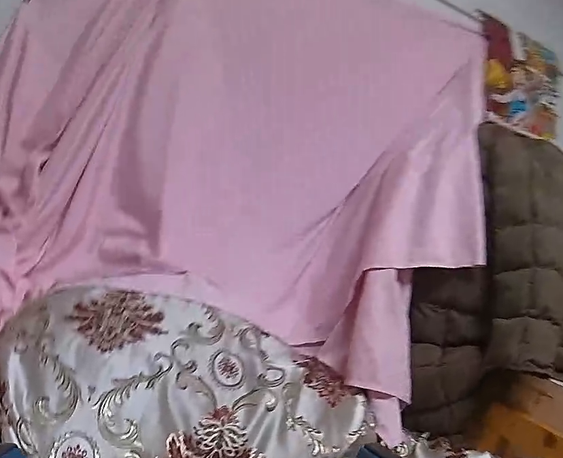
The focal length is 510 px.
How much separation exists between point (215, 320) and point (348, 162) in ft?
1.949

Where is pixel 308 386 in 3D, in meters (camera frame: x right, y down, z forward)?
(0.048, 0.256, 0.814)

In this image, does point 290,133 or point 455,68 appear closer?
point 290,133

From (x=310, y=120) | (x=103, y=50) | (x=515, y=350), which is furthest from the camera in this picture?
(x=310, y=120)

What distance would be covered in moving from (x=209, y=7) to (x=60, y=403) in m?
1.029

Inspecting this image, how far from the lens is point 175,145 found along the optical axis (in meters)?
1.156

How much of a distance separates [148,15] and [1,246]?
0.670 meters

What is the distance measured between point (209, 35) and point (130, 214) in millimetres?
499

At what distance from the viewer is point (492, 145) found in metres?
1.017

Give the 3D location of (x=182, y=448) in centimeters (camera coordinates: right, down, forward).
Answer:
(-13.2, 30.1, 64.9)

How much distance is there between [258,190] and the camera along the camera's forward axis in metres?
1.212

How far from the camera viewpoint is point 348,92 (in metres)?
1.301

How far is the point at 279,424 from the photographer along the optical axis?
2.380 ft

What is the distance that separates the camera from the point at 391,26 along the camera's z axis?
1.379 m

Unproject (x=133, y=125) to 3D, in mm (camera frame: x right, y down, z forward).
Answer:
(-336, -251, 1152)

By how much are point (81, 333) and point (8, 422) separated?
0.710ft

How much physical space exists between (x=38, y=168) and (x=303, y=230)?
2.106 feet

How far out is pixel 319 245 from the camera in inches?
48.54

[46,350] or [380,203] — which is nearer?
[46,350]

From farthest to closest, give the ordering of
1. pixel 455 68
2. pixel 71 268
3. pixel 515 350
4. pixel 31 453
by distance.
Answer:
pixel 455 68 > pixel 71 268 > pixel 515 350 > pixel 31 453

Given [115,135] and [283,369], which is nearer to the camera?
[283,369]

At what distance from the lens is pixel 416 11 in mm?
1425

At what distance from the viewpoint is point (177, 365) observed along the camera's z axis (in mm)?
731
